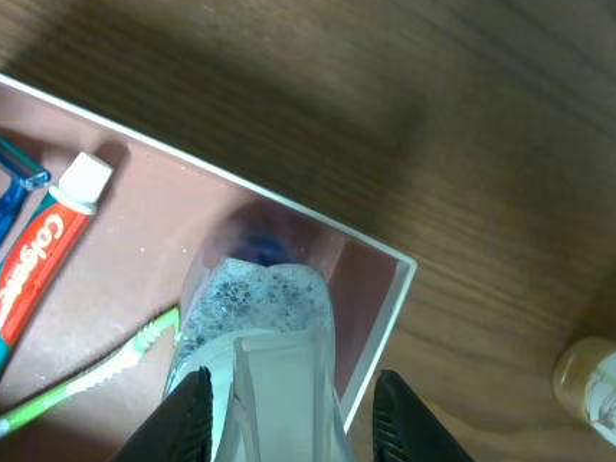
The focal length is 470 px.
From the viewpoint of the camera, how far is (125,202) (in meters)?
0.22

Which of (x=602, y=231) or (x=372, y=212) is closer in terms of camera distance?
(x=372, y=212)

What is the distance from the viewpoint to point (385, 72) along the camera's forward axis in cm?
24.0

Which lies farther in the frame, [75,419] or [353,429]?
[353,429]

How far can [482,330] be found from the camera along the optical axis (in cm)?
26.0

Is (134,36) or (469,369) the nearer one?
(134,36)

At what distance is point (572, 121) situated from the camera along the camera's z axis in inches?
10.15

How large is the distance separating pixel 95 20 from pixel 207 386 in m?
0.20

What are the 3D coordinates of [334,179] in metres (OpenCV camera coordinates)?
(0.013, -0.026, 0.240)

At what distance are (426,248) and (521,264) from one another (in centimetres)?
5.6

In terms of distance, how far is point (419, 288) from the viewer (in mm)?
252

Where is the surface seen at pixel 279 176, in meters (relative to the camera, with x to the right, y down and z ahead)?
(-0.014, -0.028, 0.236)

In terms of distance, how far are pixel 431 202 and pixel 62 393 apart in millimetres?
210

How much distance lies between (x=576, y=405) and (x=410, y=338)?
0.09 m

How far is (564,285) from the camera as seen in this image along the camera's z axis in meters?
0.27

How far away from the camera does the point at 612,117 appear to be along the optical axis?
261mm

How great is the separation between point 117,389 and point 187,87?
0.15 m

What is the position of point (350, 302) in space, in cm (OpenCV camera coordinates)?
(1.8, 3.0, 19.8)

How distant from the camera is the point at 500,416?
26.5 centimetres

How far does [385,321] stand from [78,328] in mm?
155

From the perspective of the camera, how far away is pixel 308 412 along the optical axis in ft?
0.25
